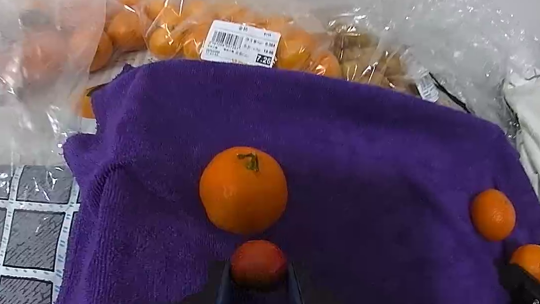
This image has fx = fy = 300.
**Question:** Sweeping your gaze up the frame from its lower edge, which would you notice first, the small red fruit at (258, 261) or the loose mandarin at (493, 215)?
**Answer:** the small red fruit

**Question:** Sweeping the loose mandarin at (493, 215) away from the small red fruit at (258, 261) means moving it which way in the image, left or right?
**Answer:** right

